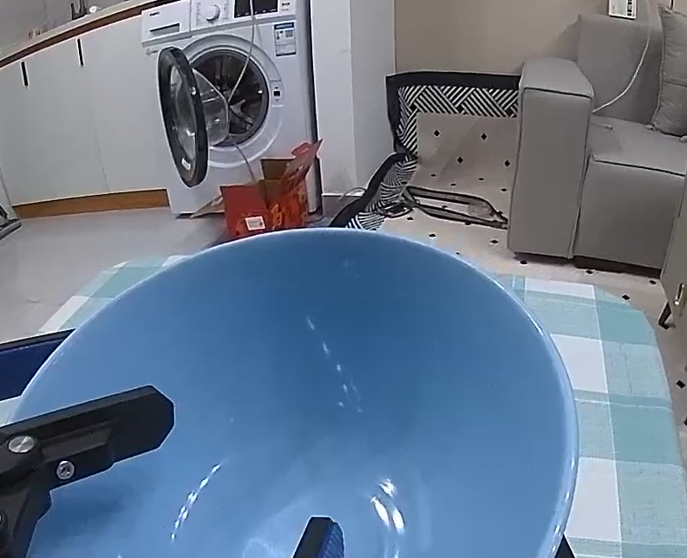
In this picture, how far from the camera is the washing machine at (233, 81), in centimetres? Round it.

about 169 centimetres

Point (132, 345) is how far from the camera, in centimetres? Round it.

about 18 centimetres

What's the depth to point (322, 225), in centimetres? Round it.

about 179 centimetres

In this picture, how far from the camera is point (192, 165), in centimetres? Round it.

about 168 centimetres

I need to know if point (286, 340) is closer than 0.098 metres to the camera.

nope

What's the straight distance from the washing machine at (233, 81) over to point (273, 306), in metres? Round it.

about 1.69 metres

